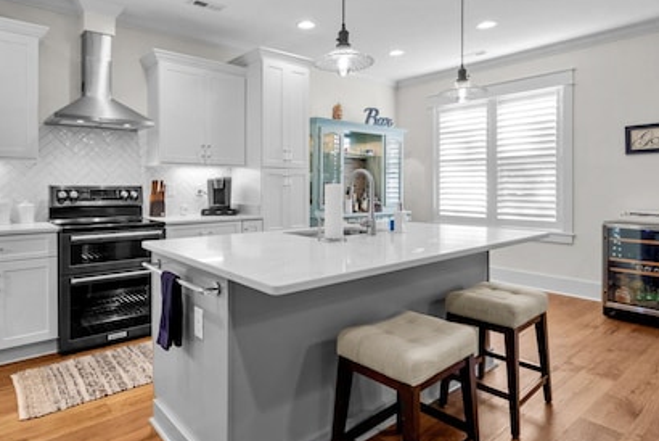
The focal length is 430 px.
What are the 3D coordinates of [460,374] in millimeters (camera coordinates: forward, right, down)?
(1984, 545, 648)

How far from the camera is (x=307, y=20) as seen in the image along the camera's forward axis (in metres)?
4.02

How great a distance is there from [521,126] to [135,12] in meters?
4.40

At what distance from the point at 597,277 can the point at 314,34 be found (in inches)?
154

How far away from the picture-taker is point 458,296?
8.13 feet

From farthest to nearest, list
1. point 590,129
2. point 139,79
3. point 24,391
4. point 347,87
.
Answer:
1. point 347,87
2. point 590,129
3. point 139,79
4. point 24,391

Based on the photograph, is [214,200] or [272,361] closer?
[272,361]

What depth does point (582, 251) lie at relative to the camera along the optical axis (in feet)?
16.6

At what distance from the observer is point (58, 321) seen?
304cm

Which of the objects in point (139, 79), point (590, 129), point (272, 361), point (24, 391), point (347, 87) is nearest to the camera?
point (272, 361)

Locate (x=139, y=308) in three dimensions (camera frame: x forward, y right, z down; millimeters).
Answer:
(3439, -1561, 706)

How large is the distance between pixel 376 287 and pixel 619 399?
1.71 metres

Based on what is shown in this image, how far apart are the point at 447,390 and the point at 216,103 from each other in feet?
10.4

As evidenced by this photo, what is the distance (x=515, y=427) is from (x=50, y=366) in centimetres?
287

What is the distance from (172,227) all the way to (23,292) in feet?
3.84

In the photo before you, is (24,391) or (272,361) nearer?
(272,361)

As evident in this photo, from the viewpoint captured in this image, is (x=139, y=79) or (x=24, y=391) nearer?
(x=24, y=391)

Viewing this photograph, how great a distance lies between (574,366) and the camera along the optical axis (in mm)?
3275

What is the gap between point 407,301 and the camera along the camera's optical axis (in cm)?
239

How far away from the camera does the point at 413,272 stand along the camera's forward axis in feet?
7.93

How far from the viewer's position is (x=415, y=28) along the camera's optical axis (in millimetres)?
4318

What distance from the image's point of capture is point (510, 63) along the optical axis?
5.37m

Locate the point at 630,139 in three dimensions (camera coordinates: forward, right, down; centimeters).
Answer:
(462, 295, -83)
